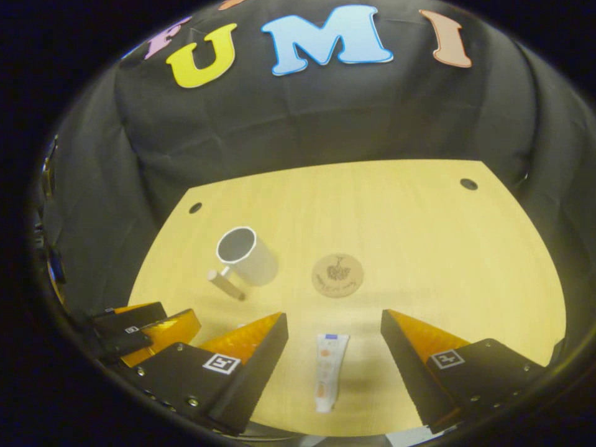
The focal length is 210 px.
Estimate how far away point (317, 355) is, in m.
0.269
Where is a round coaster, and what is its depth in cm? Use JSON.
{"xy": [338, 273], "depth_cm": 35.8}
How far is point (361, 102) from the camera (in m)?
0.429
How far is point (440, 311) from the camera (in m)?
0.277
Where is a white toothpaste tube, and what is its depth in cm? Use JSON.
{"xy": [332, 342], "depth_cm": 28.1}
